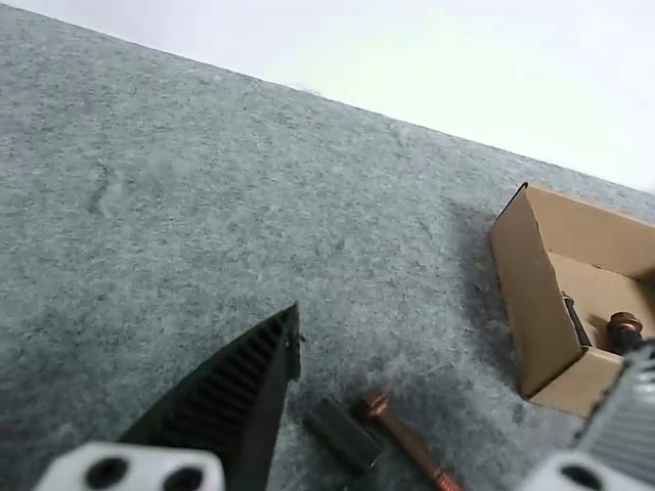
* **farther from viewpoint the spot at (10, 131) vs the spot at (295, 459):** the spot at (10, 131)
* **closer to camera (the spot at (460, 178) vs the spot at (418, 349)):** the spot at (418, 349)
* **larger camera distance the spot at (129, 299) or the spot at (84, 176):** the spot at (84, 176)
* **depth of the spot at (165, 339):** 214 mm
* **line length the spot at (165, 339) to the spot at (460, 178):** 292 mm
* **line length the spot at (10, 131) to the spot at (295, 459):** 255 mm
